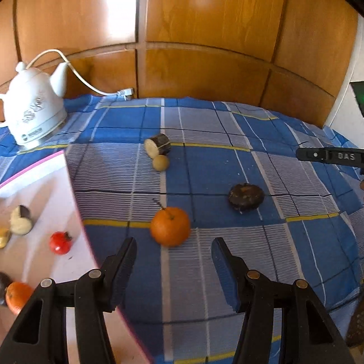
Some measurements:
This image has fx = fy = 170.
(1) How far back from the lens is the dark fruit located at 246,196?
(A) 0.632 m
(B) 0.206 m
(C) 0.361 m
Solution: B
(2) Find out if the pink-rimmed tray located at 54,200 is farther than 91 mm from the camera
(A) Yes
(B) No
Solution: A
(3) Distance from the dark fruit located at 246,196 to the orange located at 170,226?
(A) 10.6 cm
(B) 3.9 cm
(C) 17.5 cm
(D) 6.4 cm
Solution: A
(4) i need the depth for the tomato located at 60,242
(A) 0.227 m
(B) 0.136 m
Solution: B
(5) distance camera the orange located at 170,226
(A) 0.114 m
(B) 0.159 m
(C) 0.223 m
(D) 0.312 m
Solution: B
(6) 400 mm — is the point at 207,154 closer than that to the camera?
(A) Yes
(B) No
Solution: A
